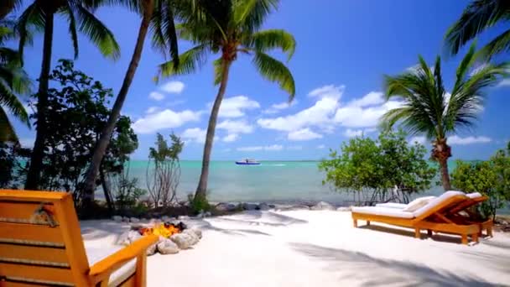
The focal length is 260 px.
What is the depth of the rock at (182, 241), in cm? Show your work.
Endpoints: (169, 238), (192, 238)
True span ≈ 29.5 cm
Span in pixels = 192 − 169 = 23 px
Distance from the camera = focal length × true span / span in pixels = 260 × 29.5 / 23 = 333.5 cm
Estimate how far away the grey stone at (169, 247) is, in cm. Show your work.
Endpoints: (156, 248), (179, 248)
True span ≈ 27.5 cm
Span in pixels = 179 − 156 = 23 px
Distance from the camera = focal length × true span / span in pixels = 260 × 27.5 / 23 = 310.9 cm
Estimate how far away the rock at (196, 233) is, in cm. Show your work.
Endpoints: (185, 230), (201, 238)
True span ≈ 26.6 cm
Span in pixels = √((201 − 185)² + (238 − 230)²) = 18 px
Distance from the camera = focal length × true span / span in pixels = 260 × 26.6 / 18 = 384.2 cm
